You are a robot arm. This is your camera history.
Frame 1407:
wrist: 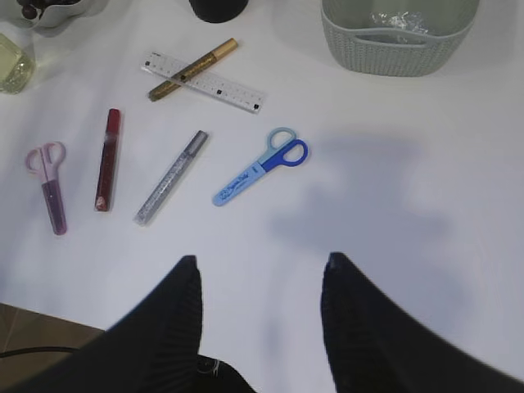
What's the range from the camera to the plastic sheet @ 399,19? 49.0 centimeters
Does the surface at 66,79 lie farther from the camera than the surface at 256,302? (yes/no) Yes
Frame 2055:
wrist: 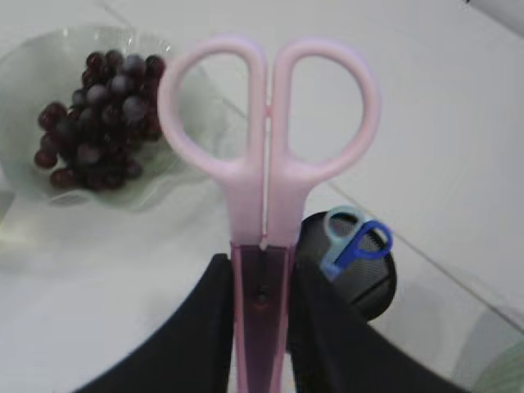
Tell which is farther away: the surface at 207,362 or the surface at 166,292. The surface at 166,292
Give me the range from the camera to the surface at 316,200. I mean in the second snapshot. 44.2 centimeters
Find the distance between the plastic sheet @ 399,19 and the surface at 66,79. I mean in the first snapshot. 43.6 centimeters
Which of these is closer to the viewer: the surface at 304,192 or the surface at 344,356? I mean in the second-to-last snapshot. The surface at 344,356
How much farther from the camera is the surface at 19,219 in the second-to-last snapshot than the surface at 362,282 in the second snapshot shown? 16.1 centimeters
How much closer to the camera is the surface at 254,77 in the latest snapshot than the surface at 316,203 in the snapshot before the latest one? 34.2 centimeters
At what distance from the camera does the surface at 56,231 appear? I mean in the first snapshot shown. 47.1 centimeters
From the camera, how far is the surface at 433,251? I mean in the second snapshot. 43.8 centimeters
